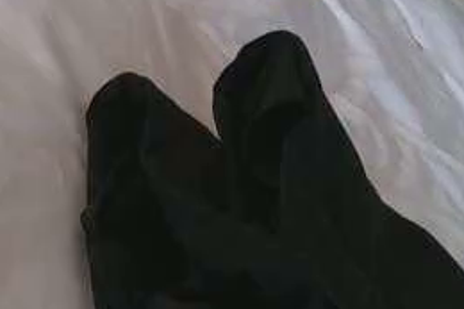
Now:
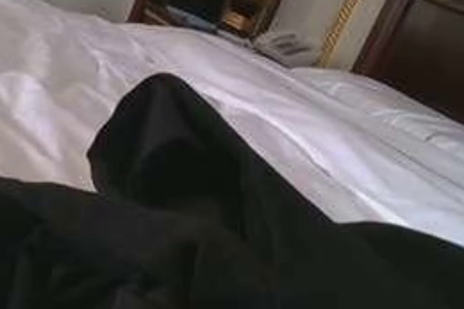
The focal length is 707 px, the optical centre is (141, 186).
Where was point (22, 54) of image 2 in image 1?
out of view
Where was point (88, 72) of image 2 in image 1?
out of view
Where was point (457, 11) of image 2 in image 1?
out of view
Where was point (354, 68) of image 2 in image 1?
out of view
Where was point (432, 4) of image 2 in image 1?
out of view
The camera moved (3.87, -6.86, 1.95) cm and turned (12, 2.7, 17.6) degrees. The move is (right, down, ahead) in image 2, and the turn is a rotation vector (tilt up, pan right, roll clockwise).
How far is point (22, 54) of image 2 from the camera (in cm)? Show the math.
Match in image 1: out of view, so can't triangulate
Depth by eye ≈ 101.6 cm
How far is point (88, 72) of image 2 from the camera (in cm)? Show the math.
Match in image 1: out of view, so can't triangulate
Depth by eye ≈ 112.8 cm
